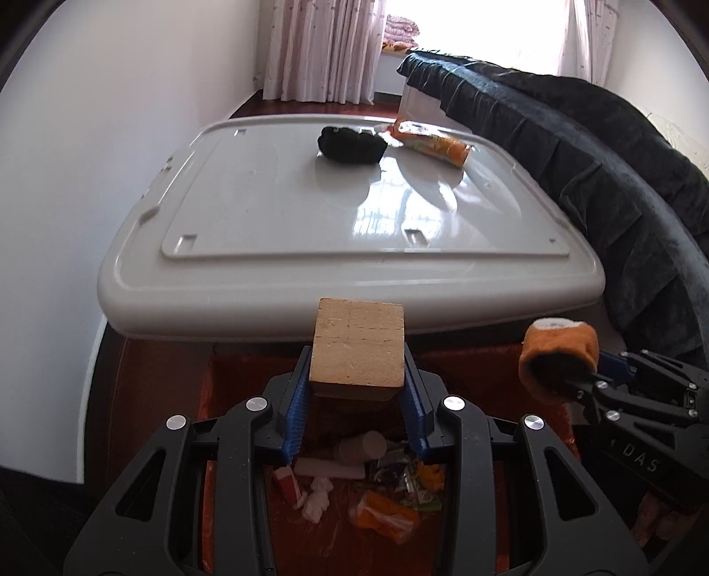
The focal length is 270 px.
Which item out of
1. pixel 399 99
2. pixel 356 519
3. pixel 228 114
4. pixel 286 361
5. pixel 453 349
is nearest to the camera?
pixel 286 361

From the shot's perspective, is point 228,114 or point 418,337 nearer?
point 418,337

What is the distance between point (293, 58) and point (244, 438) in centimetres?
208.3

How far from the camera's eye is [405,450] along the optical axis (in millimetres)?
375

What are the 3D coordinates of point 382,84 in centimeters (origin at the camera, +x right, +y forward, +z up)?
(19.7, 166.1, 156.1)

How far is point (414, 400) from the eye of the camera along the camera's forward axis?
81mm

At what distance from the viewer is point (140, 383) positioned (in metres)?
0.437

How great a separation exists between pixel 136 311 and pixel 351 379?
19.3 centimetres

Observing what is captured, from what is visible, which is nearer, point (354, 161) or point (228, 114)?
point (354, 161)

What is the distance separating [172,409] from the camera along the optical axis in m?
0.426

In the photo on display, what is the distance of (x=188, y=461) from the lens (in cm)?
5.2

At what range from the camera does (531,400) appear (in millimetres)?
257

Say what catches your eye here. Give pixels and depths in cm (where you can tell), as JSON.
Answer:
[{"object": "orange snack packet", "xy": [432, 143], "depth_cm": 37.5}, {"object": "grey lid", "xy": [266, 213], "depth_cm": 26.0}, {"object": "wooden block", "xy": [358, 344], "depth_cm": 10.2}, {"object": "black sock", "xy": [351, 144], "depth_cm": 32.8}, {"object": "trash bin", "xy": [231, 399]}]

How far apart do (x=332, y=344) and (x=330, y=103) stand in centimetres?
204.0

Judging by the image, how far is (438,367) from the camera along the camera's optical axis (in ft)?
0.819

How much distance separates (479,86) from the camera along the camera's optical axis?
0.565 m

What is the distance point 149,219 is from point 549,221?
0.556 m

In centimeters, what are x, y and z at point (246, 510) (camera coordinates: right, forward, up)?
(-2.3, 3.9, -4.6)
